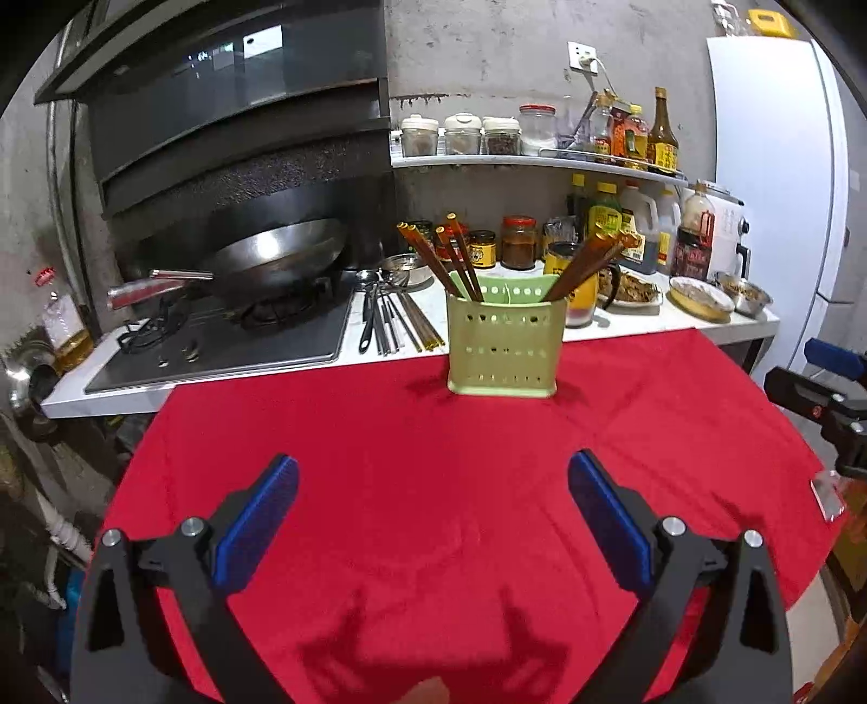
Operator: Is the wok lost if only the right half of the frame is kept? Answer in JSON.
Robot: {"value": "yes"}
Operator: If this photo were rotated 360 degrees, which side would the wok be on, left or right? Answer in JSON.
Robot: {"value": "left"}
